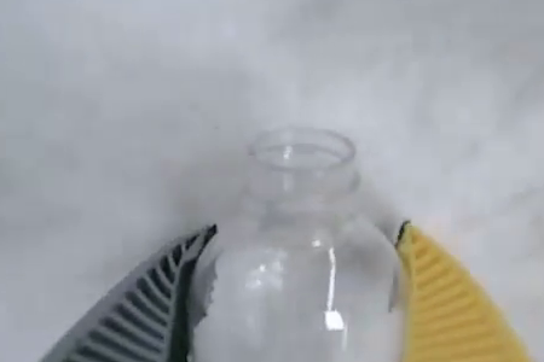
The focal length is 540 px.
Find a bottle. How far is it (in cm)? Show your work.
Position in the image: (296, 285)
Edges: (193, 286), (403, 292)
Apparent size = √((403 - 193)² + (292 - 286)²) = 210 px
True size ≈ 4.0 cm
Depth = focal length · true size / apparent size = 540 · 4.0 / 210 = 10.3 cm
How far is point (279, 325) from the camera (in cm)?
10.0
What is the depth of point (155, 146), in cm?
12.1
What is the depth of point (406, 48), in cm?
11.6
